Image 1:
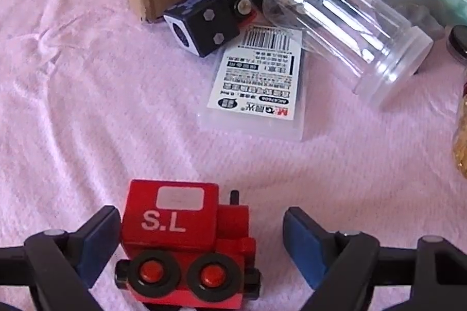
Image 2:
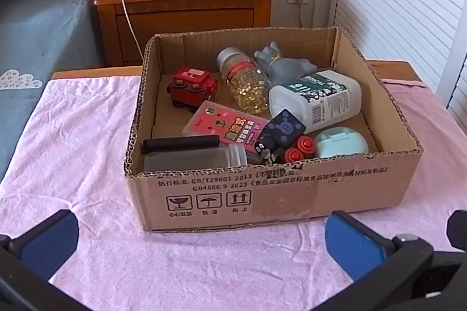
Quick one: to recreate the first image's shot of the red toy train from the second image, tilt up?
Yes.
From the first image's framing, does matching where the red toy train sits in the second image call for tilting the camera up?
No.
